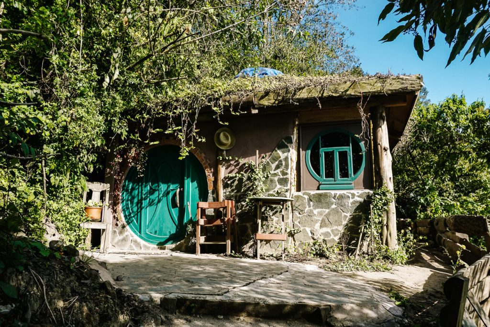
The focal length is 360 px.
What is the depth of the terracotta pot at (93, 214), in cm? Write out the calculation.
Opposite edges: (84, 210), (102, 210)
True size ~ 34.1 cm
Size in pixels = 102 - 84 = 18 px
Depth = focal length * true size / size in pixels = 360 * 34.1 / 18 = 682.0 cm
